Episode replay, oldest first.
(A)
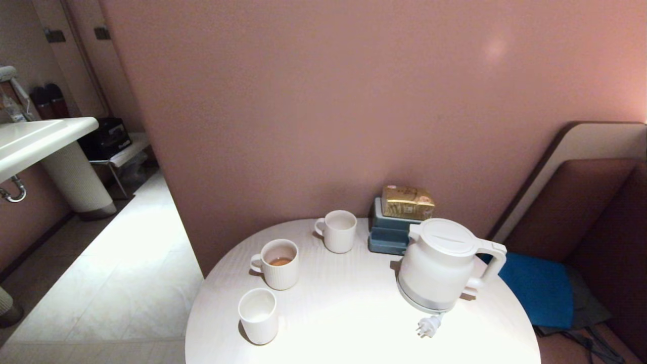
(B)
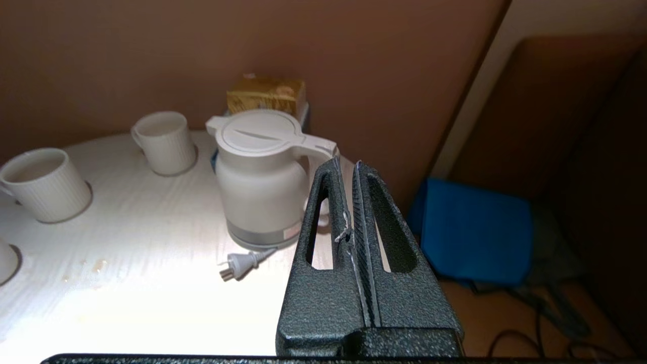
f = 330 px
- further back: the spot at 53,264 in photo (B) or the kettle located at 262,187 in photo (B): spot at 53,264 in photo (B)
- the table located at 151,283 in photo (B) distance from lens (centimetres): 47.6
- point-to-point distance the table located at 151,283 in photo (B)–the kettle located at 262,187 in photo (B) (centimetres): 23.3
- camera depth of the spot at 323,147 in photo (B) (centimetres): 41.3
